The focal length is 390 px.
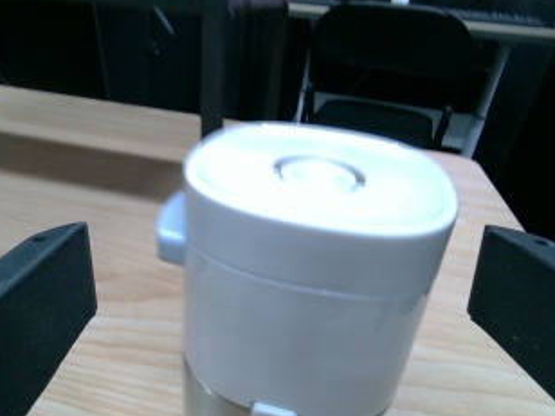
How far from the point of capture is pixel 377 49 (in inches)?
40.48

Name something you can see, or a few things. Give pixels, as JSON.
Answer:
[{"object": "round canister", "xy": [316, 269]}]

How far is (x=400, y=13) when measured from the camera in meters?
0.98

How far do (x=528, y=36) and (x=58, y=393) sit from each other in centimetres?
138.8

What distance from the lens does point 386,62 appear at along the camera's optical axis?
1046 mm

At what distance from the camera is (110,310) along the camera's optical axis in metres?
0.23

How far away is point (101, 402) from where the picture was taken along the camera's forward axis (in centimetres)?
18.2

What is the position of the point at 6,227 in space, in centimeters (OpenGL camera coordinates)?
(-21.3, -1.6, -29.1)

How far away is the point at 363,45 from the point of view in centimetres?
102.8

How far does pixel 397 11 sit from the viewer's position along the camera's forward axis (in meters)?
0.98

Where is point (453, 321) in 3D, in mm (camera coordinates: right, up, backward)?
(112, -73, -261)

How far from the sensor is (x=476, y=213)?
0.40 m
